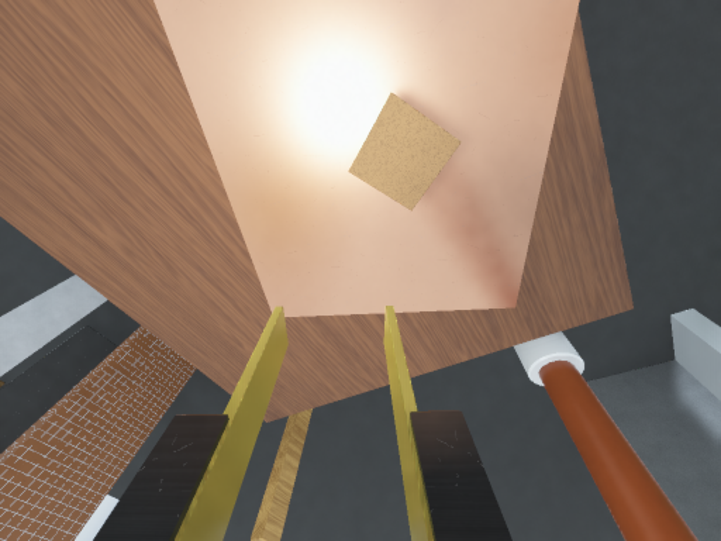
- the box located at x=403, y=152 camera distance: 277 millimeters
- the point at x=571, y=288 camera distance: 420 millimeters
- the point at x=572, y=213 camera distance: 361 millimeters
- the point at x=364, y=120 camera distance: 325 millimeters
